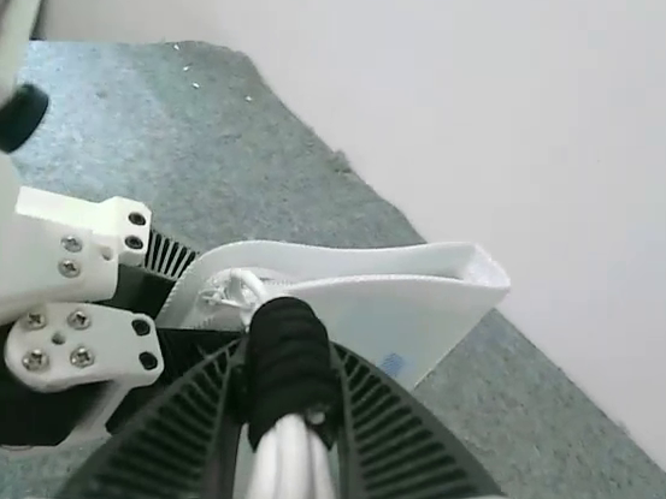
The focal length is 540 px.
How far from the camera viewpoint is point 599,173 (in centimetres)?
47.0

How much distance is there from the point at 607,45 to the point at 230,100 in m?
0.42

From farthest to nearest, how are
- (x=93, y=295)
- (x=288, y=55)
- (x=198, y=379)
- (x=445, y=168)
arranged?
(x=288, y=55)
(x=445, y=168)
(x=93, y=295)
(x=198, y=379)

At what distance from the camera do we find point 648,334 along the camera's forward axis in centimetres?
47.0

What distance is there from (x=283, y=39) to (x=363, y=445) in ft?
2.22

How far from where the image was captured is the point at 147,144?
0.55m

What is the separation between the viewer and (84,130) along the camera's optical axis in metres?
0.53

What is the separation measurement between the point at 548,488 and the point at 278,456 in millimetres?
382

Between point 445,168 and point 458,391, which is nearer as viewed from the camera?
point 458,391

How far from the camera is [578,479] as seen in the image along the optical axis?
1.417 feet

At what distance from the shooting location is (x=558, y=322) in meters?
0.52

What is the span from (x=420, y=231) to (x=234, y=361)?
50.5 cm

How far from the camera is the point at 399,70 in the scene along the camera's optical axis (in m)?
0.59

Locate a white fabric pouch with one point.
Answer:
(414, 302)

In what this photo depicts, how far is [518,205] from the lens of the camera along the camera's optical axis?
1.724 feet

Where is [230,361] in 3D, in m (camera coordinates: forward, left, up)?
(0.121, 0.023, -0.025)

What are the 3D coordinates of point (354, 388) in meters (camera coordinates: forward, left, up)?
(0.113, -0.004, -0.029)

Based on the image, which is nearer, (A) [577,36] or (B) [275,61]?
(A) [577,36]

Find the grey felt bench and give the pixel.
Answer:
(172, 122)
